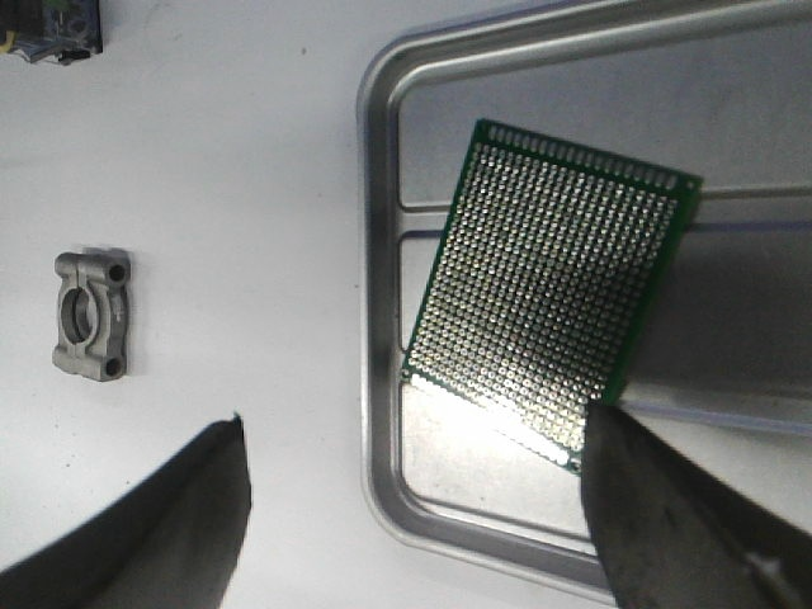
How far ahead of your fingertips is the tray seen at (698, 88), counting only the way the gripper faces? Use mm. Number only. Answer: 54
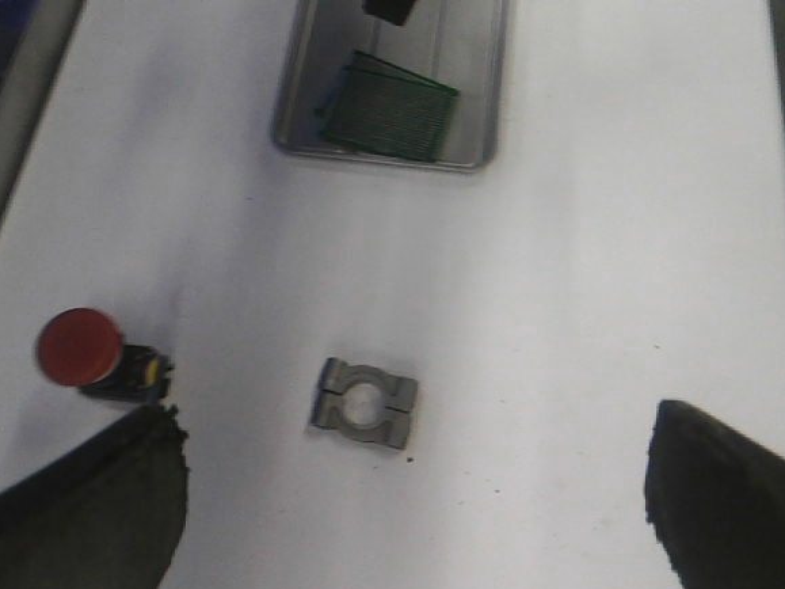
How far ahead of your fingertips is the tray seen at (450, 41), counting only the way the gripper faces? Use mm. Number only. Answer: 405
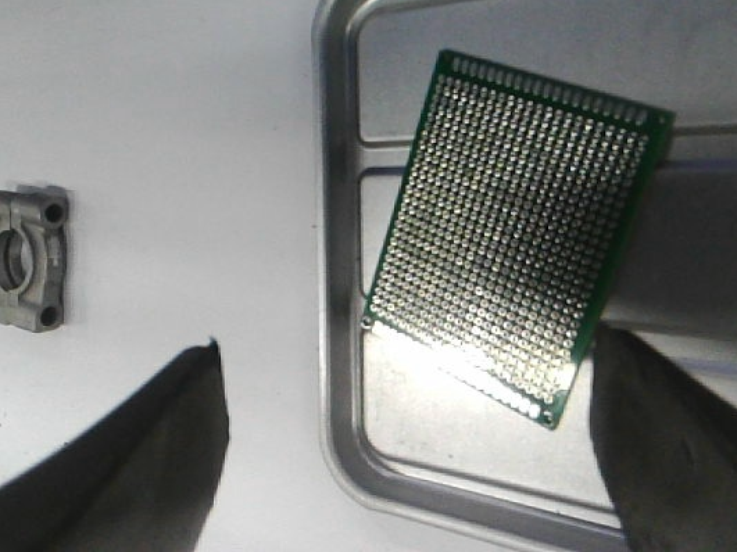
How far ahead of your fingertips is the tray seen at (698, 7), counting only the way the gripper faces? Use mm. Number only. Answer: 55
